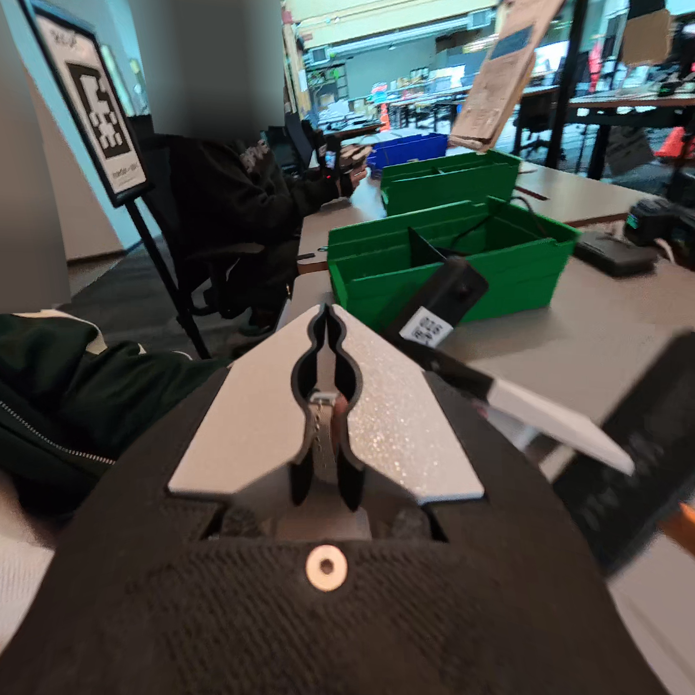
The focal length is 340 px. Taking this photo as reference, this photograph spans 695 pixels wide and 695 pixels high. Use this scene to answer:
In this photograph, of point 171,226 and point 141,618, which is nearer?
point 141,618

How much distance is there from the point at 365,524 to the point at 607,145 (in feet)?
11.575

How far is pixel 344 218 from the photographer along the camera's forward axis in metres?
0.924

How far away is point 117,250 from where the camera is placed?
3579 mm

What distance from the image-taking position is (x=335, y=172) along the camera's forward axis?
3.182 feet

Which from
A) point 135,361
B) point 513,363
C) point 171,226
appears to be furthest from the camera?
point 171,226

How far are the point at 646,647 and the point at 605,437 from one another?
0.451 feet

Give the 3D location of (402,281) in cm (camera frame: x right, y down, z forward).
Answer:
(6.4, -7.9, 39.9)

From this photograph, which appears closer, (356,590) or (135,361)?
(356,590)

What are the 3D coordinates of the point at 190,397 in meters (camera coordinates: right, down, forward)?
(-0.040, 0.012, 0.084)

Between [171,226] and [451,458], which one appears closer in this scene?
[451,458]

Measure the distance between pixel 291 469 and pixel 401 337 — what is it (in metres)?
0.229

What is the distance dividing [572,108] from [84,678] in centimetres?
347.6

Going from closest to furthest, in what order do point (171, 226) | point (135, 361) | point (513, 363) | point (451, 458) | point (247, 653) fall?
point (247, 653) → point (451, 458) → point (135, 361) → point (513, 363) → point (171, 226)

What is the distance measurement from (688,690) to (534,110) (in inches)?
188.39

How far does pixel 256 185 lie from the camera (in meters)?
0.969

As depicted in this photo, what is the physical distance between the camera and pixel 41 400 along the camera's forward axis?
265 mm

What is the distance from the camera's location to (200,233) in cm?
100.6

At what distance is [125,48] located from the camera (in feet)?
12.033

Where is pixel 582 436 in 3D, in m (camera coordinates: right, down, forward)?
(0.111, 0.041, 0.168)

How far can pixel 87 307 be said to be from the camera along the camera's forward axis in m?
2.543

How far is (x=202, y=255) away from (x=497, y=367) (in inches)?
34.26

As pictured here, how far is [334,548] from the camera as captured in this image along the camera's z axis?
5.3 cm
